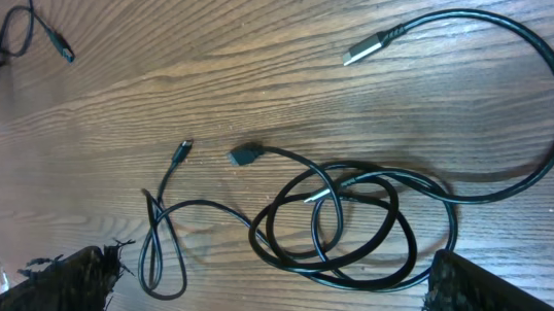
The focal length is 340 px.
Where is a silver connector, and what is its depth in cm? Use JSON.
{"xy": [372, 44], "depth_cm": 21.4}
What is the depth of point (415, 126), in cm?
21.8
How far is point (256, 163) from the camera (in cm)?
29.4
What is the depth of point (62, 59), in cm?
41.5
